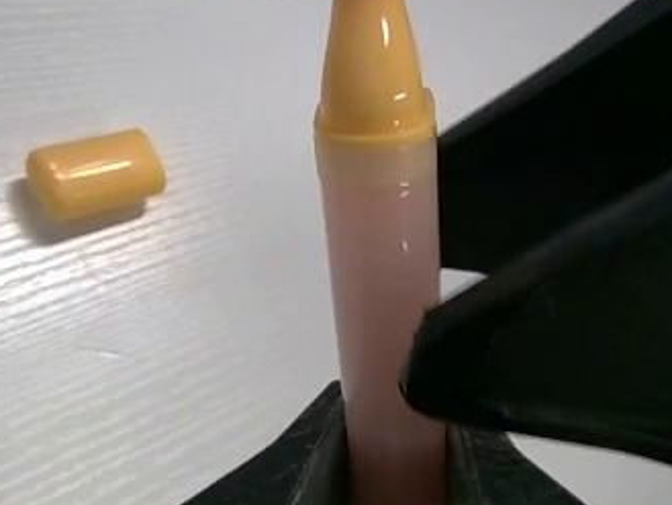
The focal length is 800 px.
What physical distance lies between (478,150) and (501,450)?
0.169 feet

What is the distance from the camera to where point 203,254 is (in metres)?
0.296

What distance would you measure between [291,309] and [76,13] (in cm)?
13.2

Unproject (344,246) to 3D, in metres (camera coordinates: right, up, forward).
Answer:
(0.001, 0.001, 0.098)

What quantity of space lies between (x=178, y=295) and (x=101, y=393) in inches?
1.76

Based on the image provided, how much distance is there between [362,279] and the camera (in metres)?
0.098

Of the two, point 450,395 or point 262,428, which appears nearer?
point 450,395

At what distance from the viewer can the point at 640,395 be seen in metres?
0.094

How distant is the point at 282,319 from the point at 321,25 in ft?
0.491

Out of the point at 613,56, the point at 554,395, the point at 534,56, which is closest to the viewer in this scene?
the point at 554,395

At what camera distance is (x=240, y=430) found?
0.277 metres

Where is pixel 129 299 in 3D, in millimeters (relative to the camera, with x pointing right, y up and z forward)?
(-68, -16, 275)

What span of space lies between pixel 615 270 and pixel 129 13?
0.275 metres

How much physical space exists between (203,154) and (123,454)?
4.64 inches

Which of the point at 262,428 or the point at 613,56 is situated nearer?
the point at 613,56

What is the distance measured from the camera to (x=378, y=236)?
0.095 metres

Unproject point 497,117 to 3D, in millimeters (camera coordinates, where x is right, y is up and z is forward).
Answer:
(26, 22, 128)

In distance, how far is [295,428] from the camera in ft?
0.379

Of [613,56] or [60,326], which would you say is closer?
[613,56]

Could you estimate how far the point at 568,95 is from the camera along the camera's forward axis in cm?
12.7

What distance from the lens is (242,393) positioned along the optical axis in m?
0.282

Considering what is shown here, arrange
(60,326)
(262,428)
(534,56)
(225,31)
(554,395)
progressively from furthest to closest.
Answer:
(534,56) → (225,31) → (262,428) → (60,326) → (554,395)

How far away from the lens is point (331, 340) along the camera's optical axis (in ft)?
1.022
